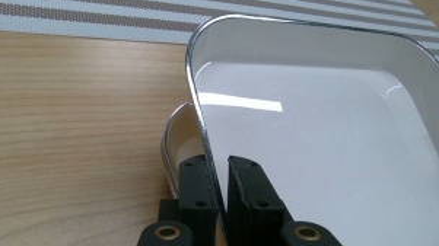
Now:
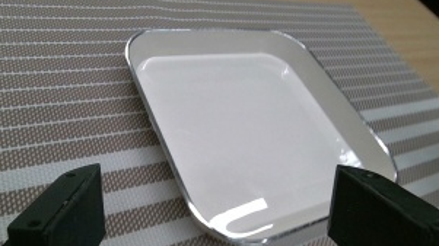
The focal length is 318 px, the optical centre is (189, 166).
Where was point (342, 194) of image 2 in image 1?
on the gripper
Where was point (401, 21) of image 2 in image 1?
out of view
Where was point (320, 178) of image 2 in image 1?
out of view
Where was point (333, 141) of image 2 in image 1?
out of view
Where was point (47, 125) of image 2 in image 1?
out of view
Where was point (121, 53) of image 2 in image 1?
out of view
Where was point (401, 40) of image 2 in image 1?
out of view
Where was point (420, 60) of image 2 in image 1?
out of view
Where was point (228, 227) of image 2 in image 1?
out of view
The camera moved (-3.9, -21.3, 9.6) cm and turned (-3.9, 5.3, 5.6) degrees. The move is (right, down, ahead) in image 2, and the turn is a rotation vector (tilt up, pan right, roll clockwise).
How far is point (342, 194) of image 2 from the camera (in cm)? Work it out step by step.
In image 1: it moves with the camera, so can't triangulate
Depth by eye: about 9.4 cm
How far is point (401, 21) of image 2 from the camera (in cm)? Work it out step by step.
In image 1: out of view, so can't triangulate
Depth by eye: about 39.9 cm
